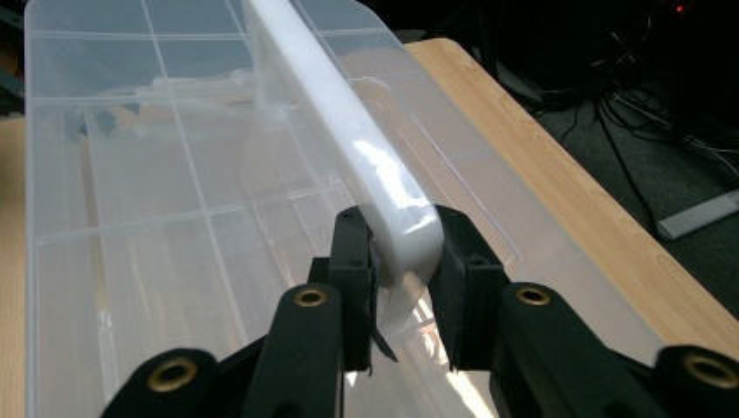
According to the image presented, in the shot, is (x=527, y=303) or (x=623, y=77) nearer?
(x=527, y=303)

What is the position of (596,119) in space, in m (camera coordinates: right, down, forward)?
(0.926, -0.364, 1.528)

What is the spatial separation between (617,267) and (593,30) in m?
1.283

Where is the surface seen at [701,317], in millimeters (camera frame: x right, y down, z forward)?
(302, 99, 341)

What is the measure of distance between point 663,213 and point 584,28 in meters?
0.692

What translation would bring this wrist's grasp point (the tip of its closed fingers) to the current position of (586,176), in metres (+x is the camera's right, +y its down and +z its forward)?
(0.239, -0.043, 0.318)

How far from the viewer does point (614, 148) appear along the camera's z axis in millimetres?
1434

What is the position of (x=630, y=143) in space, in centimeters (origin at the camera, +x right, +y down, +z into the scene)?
(101.6, -25.4, 146.3)

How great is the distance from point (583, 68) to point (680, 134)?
44.9cm

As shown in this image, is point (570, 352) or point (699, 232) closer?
point (570, 352)

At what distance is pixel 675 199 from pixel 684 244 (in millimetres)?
193

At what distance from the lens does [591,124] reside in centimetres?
151.5

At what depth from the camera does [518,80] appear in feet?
5.179

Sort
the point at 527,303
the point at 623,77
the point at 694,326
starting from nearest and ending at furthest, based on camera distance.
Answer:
the point at 527,303 < the point at 694,326 < the point at 623,77

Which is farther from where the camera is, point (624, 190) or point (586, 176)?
point (624, 190)

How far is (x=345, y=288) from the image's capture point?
7.5 cm

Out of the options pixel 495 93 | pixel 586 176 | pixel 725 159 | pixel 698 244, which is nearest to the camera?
pixel 586 176

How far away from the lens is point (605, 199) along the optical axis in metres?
0.413

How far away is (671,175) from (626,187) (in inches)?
8.43

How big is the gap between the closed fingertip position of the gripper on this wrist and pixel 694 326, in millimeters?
372

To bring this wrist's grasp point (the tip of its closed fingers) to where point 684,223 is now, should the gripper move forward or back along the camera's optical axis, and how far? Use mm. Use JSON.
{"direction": "forward", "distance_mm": 1106}

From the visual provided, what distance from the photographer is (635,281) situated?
0.356 meters

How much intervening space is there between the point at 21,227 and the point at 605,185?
4.976ft

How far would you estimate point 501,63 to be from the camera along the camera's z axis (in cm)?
158.0

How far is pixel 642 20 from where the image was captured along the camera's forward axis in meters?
1.388

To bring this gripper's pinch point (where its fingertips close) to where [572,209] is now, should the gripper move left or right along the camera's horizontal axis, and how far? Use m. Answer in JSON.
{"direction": "right", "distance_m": 0.207}

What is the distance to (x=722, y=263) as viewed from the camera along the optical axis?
3.866 ft
